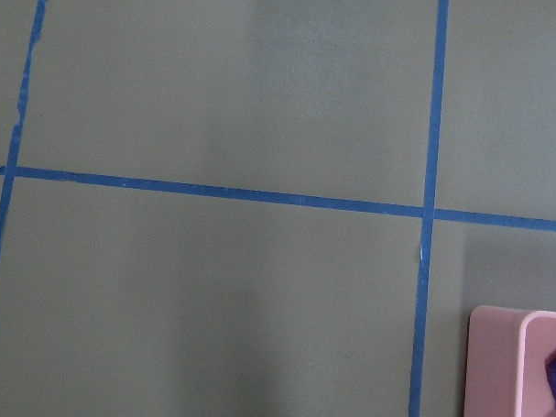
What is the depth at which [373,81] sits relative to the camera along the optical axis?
0.411m

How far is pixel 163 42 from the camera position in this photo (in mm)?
420

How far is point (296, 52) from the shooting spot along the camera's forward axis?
1.364 feet

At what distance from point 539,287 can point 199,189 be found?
1.082ft

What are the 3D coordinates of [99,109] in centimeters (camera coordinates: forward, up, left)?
(41.5, 9.7, 17.5)

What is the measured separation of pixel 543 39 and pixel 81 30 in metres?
0.459

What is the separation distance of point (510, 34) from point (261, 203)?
296 mm

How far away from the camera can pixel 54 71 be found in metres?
0.420

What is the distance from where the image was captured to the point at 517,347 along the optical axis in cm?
28.8

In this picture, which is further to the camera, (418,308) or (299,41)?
(299,41)

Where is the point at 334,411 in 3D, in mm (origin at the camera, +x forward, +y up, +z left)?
(383, -182, -51)

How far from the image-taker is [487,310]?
36.3cm

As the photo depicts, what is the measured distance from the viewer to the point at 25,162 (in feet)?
1.352

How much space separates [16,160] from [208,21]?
0.761 feet

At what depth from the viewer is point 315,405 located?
384 mm

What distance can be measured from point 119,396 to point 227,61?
0.331 m

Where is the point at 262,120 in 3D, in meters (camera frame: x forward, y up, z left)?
(0.410, 0.085, 0.015)

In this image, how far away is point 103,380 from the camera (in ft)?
1.280

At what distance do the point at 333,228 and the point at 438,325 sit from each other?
0.129 meters

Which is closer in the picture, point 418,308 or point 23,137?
point 418,308
